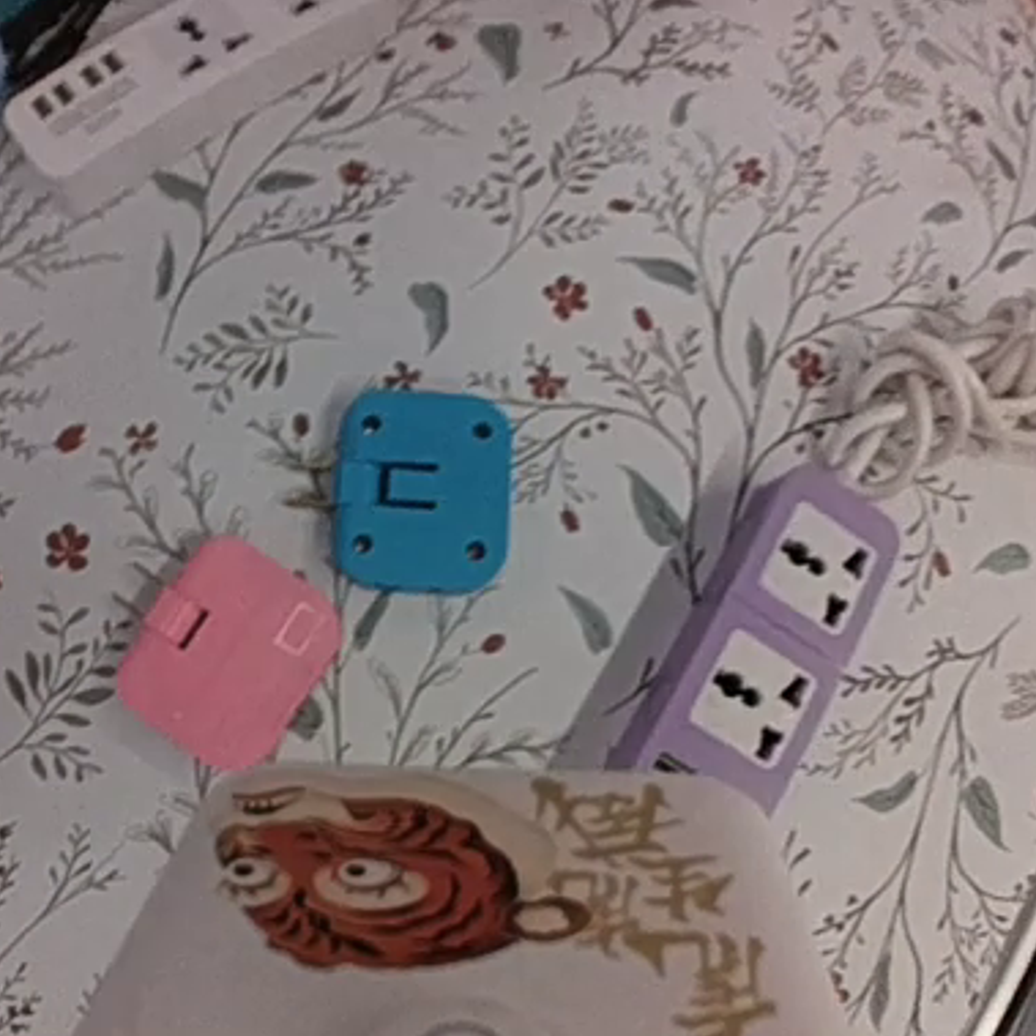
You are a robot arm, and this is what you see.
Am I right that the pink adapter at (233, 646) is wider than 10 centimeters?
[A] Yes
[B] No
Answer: B
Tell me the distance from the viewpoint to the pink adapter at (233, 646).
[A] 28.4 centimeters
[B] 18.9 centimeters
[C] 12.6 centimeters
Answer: A
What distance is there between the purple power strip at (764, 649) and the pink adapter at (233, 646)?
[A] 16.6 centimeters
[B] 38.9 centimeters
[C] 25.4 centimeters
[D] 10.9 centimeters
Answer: A
